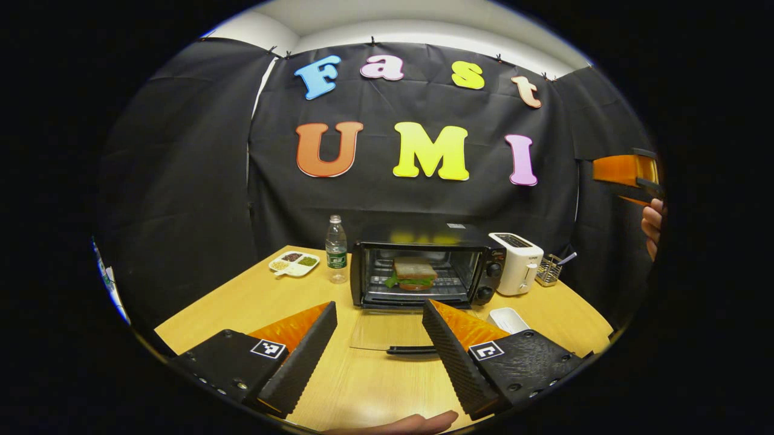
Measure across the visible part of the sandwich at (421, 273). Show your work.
True size ≈ 11.1 cm
Edge pixels: (392, 273), (437, 273)
Size in pixels = 437 − 392 = 45 px
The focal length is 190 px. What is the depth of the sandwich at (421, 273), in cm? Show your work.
Depth = focal length × true size ÷ size in pixels = 190 × 11.1 ÷ 45 = 46.9 cm
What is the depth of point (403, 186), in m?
0.795
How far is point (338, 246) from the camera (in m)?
0.521
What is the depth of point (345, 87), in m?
0.702
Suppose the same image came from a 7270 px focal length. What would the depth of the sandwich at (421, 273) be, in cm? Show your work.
Depth = focal length × true size ÷ size in pixels = 7270 × 11.1 ÷ 45 = 1793.3 cm
